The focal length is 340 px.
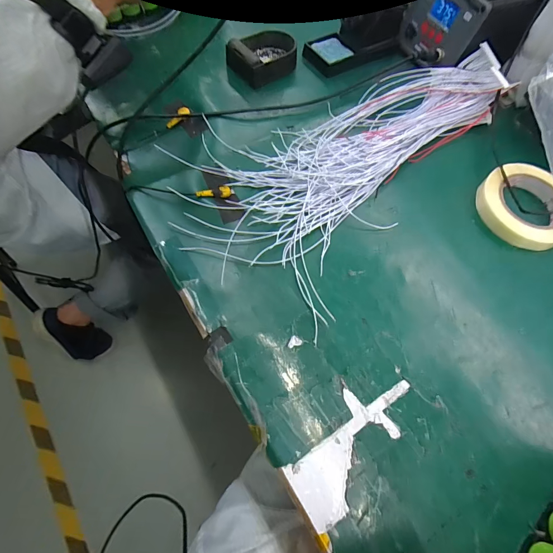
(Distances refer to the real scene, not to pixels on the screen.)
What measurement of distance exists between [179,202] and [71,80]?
21.1cm

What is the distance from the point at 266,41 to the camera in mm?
525

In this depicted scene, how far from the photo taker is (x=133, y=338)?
3.340 feet

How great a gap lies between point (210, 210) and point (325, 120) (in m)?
0.22

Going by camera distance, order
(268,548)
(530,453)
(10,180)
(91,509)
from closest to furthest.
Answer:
(530,453), (268,548), (10,180), (91,509)

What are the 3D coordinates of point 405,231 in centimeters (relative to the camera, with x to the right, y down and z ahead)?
(15.7, -5.5, 40.8)

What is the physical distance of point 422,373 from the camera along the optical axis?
0.34m

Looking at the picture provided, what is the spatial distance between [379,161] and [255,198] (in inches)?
6.42

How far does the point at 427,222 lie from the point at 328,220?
5.02 inches

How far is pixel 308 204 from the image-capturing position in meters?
0.40

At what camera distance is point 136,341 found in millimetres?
1016

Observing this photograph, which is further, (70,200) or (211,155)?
(70,200)

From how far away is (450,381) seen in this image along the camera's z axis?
336 millimetres

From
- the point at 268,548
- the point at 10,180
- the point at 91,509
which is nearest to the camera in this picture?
the point at 268,548

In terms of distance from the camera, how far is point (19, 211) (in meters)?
0.66

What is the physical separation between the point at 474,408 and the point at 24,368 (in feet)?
3.67

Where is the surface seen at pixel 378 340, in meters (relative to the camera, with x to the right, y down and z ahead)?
(0.106, 0.067, 0.349)

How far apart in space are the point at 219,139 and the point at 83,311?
2.329ft

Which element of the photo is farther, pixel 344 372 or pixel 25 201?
pixel 25 201

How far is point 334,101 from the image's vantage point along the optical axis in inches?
19.38

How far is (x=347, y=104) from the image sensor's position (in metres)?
0.49

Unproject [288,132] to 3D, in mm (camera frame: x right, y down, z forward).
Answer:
(16, -194, 453)

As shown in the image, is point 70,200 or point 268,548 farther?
point 70,200
